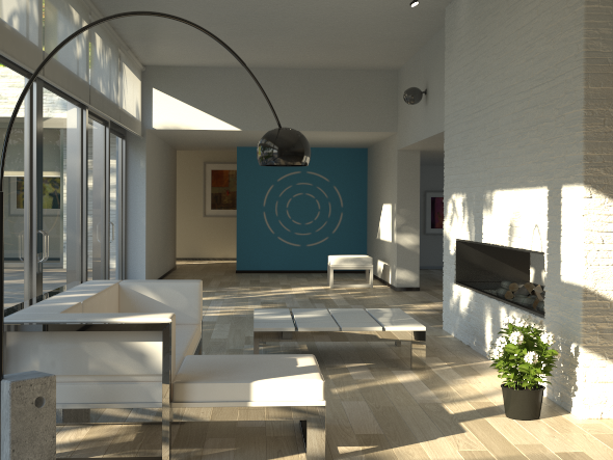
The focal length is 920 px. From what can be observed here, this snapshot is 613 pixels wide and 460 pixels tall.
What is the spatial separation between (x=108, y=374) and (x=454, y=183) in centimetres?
480

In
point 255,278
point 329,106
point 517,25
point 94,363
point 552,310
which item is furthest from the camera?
point 255,278

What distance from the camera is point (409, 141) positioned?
38.2 feet

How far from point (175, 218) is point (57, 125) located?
9.47 metres

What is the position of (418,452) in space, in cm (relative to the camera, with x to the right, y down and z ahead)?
(53, 105, 434)

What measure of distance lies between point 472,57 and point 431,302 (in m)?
4.30

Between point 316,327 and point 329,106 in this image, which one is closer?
point 316,327

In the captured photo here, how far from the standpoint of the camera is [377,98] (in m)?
12.6

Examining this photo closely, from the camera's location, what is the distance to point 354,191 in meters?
16.1

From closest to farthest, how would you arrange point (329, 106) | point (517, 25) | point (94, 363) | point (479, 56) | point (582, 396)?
1. point (94, 363)
2. point (582, 396)
3. point (517, 25)
4. point (479, 56)
5. point (329, 106)

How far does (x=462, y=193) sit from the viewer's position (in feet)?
25.9

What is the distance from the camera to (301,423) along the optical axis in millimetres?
4768

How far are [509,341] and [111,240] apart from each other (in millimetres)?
6485

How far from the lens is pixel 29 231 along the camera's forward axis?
21.8 feet

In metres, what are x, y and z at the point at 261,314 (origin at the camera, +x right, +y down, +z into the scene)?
(-0.36, 0.67, 7.31)

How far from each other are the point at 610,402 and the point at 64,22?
511 centimetres

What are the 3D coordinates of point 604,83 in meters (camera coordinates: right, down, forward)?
(1.63, -0.80, 4.98)

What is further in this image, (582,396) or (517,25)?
(517,25)

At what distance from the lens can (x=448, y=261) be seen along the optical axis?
8.50 metres

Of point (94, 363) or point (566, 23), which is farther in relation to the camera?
point (566, 23)

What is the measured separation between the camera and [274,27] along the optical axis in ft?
31.9

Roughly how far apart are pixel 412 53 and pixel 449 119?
302cm

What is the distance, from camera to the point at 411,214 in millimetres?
12712
